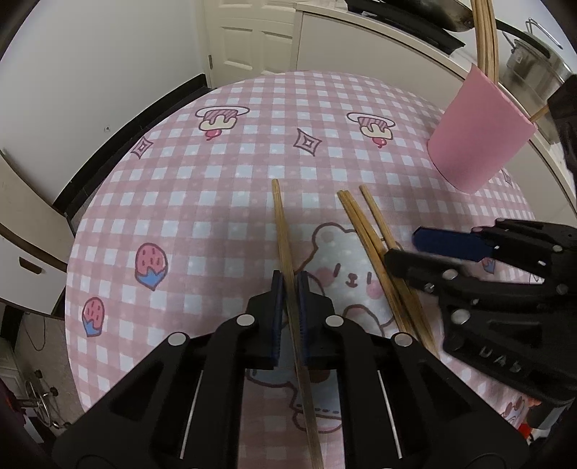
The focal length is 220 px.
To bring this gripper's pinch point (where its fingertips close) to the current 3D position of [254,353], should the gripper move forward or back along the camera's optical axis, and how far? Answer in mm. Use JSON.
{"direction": "back", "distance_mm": 63}

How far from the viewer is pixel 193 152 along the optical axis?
0.548ft

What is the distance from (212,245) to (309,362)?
0.307 ft

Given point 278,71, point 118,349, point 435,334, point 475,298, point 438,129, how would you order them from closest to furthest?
point 475,298, point 118,349, point 435,334, point 438,129, point 278,71

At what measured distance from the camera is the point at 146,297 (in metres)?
0.114

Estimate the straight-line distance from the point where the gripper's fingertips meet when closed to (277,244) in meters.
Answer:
0.024

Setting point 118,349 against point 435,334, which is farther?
point 435,334

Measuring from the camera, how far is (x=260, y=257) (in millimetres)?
134

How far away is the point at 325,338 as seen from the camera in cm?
7.4

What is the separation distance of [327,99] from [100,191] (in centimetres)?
24.6

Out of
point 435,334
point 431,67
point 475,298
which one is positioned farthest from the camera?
point 431,67

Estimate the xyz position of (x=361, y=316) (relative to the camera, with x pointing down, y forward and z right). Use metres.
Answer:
(0.057, 0.121, 0.043)

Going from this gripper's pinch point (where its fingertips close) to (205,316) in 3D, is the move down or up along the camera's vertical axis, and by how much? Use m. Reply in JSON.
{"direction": "down", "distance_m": 0.020}

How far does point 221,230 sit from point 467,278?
5.58 inches

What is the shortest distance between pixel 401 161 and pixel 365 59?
325 millimetres

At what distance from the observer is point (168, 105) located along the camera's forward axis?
1215mm

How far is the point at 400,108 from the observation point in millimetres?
225

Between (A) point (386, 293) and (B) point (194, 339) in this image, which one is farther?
(A) point (386, 293)

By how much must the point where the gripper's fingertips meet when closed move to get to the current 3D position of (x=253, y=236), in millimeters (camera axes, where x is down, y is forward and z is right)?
(-26, 9, -23)

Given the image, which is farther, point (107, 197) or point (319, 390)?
point (107, 197)

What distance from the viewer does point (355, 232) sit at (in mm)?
146

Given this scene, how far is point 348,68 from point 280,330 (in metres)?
0.498

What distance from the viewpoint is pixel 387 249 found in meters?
0.142

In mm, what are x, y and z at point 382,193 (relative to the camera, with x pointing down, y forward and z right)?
(-22, 163, 72)

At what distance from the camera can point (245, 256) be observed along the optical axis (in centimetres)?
13.3

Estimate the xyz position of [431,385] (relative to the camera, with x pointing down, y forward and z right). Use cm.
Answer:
(5.2, 4.6, 4.5)

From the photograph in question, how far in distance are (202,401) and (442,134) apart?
0.250 m
